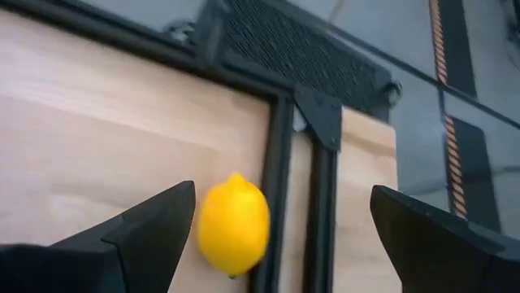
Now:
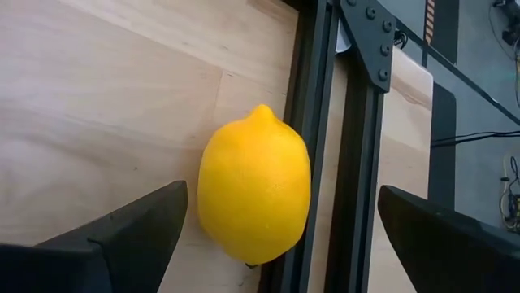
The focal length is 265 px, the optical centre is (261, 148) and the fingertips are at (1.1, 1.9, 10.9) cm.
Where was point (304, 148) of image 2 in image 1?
[263, 198]
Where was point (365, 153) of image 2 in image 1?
[323, 198]
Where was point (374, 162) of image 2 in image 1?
[332, 204]
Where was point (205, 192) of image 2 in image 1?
[201, 228]
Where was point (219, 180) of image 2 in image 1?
[209, 221]
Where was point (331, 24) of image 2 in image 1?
[288, 112]
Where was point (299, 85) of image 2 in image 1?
[268, 155]
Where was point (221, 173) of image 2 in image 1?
[210, 217]
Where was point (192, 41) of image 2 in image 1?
[196, 135]
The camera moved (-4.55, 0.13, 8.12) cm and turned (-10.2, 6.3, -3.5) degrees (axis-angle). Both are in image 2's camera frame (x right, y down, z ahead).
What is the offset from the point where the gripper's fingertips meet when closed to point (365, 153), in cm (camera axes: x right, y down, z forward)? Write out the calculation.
Match in image 1: (323, 198)
Lens distortion: small
Corrected for the turn = (323, 198) rotated by (10.2, -6.3, 3.5) degrees = (290, 152)
Parallax in x = 290 - 365 = -75 px
Pixels from centre = 290 - 261 = 29 px
Depth = (focal length · move right - pixels from centre · move ahead) / parallax = (265 · (-4.55) - 29 · 8.12) / (-75) = (-1205.75 - 235.48) / (-75) = -1441.23 / (-75) = 19.2 cm
Right of the camera = (x - centre x) · depth / focal length = (365 - 261) · 19.2 / 265 = 7.5 cm
Down from the camera = (y - centre y) · depth / focal length = (153 - 148) · 19.2 / 265 = 0.4 cm
Offset = (right, down, depth) - fingertips = (7.5, 0.4, 19.2) - (1.1, 1.9, 10.9) = (6.4, -1.5, 8.3) cm
Would the fingertips close on that exact spot? no
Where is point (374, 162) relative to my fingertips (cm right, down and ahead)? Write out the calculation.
Match in image 1: (332, 204)
Lens distortion: small
Corrected for the turn = (332, 204) rotated by (10.2, -6.3, 3.5) degrees = (298, 158)
Parallax in x = 298 - 374 = -76 px
Pixels from centre = 298 - 261 = 37 px
Depth = (focal length · move right - pixels from centre · move ahead) / parallax = (265 · (-4.55) - 37 · 8.12) / (-76) = (-1205.75 - 300.44) / (-76) = -1506.19 / (-76) = 19.8 cm
Right of the camera = (x - centre x) · depth / focal length = (374 - 261) · 19.8 / 265 = 8.4 cm
Down from the camera = (y - centre y) · depth / focal length = (162 - 148) · 19.8 / 265 = 1.0 cm
Offset = (right, down, depth) - fingertips = (8.4, 1.0, 19.8) - (1.1, 1.9, 10.9) = (7.3, -0.9, 8.9) cm
Would the fingertips close on that exact spot? no
